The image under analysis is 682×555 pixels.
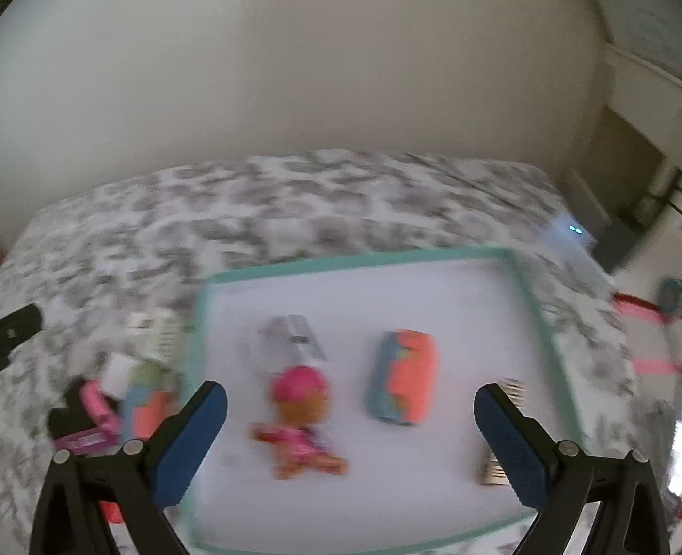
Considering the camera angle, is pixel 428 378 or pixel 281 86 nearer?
pixel 428 378

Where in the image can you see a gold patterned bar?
(503, 469)

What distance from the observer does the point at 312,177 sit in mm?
400

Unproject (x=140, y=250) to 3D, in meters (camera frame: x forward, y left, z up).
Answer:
(0.334, 0.267, 0.041)

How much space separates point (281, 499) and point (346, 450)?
62 millimetres

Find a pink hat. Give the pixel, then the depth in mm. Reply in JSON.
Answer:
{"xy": [299, 383], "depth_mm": 187}

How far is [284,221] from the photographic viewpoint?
32.8cm

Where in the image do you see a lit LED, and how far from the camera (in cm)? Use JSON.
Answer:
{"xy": [571, 228], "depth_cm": 28.2}

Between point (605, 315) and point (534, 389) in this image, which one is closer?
point (534, 389)

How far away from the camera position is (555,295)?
26.0 centimetres

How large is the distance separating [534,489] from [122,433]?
10.30 inches

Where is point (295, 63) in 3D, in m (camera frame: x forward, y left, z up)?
(0.371, 0.071, 0.331)

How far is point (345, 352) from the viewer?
0.238 metres

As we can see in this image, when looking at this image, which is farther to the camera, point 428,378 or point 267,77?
point 267,77

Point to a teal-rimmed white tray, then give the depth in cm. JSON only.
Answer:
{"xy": [353, 263], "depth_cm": 26.8}

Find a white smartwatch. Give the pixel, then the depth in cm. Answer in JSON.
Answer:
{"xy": [294, 338], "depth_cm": 21.2}

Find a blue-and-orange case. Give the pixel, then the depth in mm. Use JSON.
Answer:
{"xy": [404, 377], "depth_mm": 201}

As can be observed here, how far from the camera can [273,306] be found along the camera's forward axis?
10.56 inches

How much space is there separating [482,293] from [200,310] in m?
0.260

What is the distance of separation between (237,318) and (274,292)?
0.140 ft

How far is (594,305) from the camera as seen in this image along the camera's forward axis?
247mm

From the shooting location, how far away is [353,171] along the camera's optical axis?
1.327ft

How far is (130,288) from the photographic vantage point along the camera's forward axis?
0.994 ft
